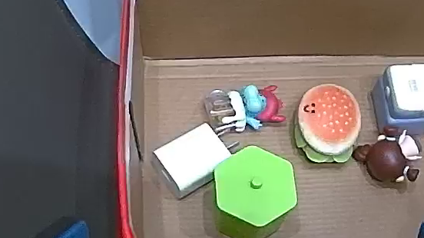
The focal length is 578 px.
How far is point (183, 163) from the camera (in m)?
0.40
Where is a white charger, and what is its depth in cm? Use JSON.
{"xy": [188, 164], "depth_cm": 39.8}
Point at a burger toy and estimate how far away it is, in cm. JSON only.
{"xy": [327, 120], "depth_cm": 41.9}
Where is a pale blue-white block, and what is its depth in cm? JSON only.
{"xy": [406, 94], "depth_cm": 41.8}
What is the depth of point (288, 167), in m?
0.37
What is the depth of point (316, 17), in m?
0.43
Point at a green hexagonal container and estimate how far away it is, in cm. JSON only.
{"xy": [254, 194], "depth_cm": 36.2}
